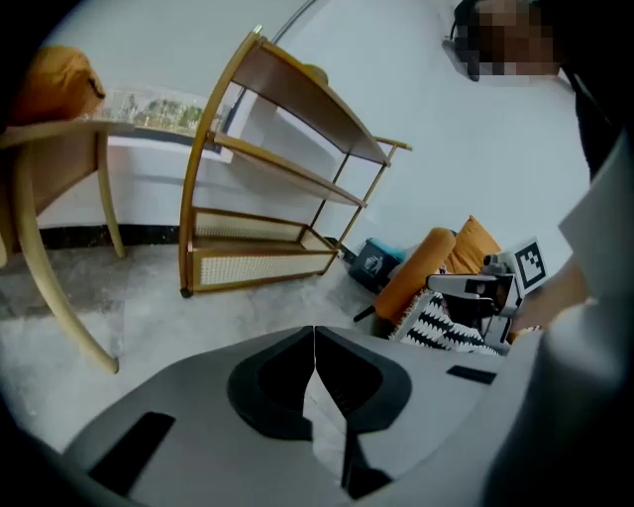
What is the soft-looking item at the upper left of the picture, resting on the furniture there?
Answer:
An orange cushion
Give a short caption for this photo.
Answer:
Gripper's view of a room with furniture
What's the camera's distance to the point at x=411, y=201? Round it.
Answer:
95 cm
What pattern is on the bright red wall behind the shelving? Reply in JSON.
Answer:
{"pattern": "none, it is plain", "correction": "the wall is white, not bright red"}
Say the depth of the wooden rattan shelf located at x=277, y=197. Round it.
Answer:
71 cm
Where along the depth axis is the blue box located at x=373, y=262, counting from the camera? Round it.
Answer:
93 cm
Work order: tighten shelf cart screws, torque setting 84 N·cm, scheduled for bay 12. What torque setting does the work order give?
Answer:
84 N·cm
